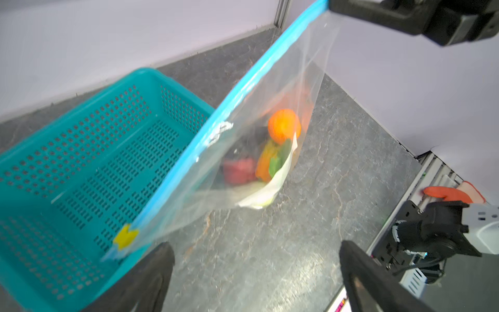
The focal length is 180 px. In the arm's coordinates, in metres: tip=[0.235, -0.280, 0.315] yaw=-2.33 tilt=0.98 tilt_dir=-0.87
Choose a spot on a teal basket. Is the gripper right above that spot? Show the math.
Teal basket: pixel (82, 176)
Spot straight below the gripper: (225, 257)
Error right in the picture ≈ -0.307 m
Error up in the picture ≈ 0.140 m
Picture right, in the arm's axes = (cos(yaw), sin(yaw)) = (cos(-2.33), sin(-2.33)) = (-0.688, -0.725)
Picture up, in the arm's axes = (-sin(yaw), cos(yaw)) = (0.725, -0.688)
Move = error right × picture right + error up × picture up = -0.307 × (-0.688, -0.725) + 0.140 × (0.725, -0.688) = (0.313, 0.126) m
Target = tip + move = (0.235, -0.280) + (0.313, 0.126) = (0.548, -0.154) m
Length of the move = √(0.313² + 0.126²) = 0.337 m
Lined up (within 0.02 m)? 0.337 ≥ 0.02, so no
